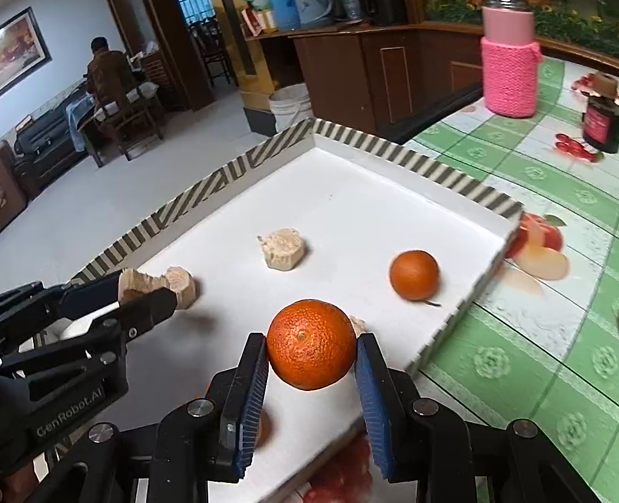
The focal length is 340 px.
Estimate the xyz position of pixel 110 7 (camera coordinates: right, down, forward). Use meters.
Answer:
(-2.625, -3.286, 2.990)

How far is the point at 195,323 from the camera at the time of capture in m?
0.222

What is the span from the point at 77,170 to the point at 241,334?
4097mm

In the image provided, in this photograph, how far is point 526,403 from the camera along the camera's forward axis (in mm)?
142

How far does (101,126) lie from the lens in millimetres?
2584

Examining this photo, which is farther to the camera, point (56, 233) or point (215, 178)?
point (56, 233)

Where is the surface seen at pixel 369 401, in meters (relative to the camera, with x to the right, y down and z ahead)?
(0.017, 0.043, 0.088)

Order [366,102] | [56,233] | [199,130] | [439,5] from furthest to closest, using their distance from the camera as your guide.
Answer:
[199,130]
[56,233]
[366,102]
[439,5]

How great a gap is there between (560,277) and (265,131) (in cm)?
226.4

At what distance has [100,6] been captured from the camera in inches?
116.98

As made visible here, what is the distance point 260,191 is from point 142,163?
2739mm

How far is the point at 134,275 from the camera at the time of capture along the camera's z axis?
0.561ft

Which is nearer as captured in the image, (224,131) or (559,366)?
(559,366)

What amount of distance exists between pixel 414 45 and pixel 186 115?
279.2cm

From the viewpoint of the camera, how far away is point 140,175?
238.9 cm

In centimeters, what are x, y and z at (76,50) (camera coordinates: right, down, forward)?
(-310.4, -273.8, 309.2)

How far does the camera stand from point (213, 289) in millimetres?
239

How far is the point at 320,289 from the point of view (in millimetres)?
223

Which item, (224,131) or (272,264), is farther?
(224,131)

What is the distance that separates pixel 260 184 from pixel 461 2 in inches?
49.00

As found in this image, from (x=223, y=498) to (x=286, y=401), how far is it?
6.8 centimetres

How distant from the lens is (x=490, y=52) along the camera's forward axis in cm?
31.5

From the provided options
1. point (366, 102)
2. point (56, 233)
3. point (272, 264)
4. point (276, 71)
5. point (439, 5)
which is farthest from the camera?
point (56, 233)
